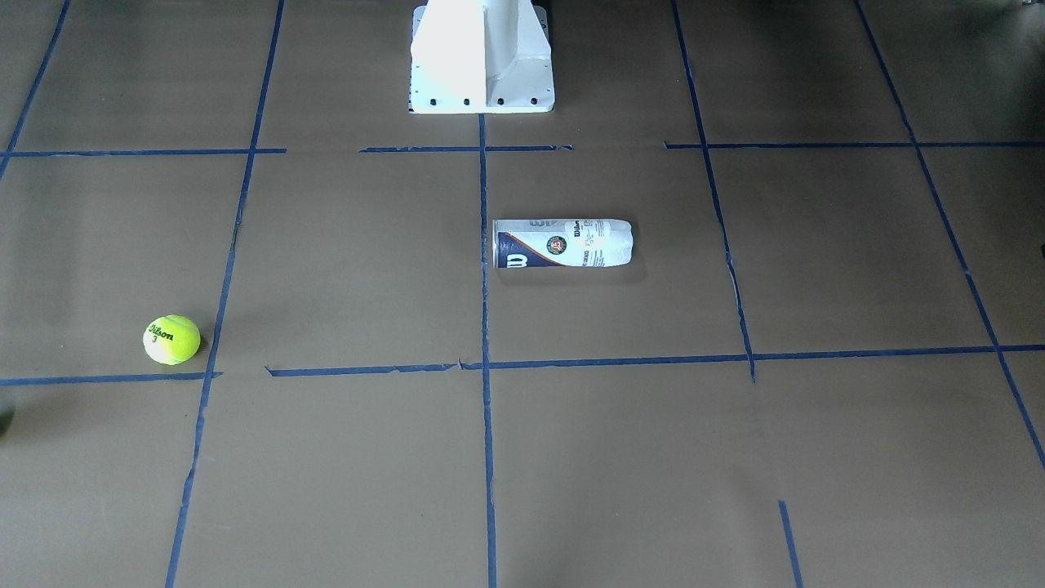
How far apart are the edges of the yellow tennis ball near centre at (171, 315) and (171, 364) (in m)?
0.070
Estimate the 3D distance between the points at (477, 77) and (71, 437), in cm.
83.4
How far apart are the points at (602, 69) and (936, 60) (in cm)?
68.0
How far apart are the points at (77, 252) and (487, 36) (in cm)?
73.8
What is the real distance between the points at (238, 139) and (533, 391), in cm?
67.0
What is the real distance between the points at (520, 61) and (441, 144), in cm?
23.0
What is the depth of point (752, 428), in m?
0.814
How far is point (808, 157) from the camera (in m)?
1.018
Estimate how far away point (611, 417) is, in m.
0.810
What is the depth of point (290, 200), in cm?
93.0
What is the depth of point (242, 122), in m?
0.996
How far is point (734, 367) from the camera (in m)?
0.848
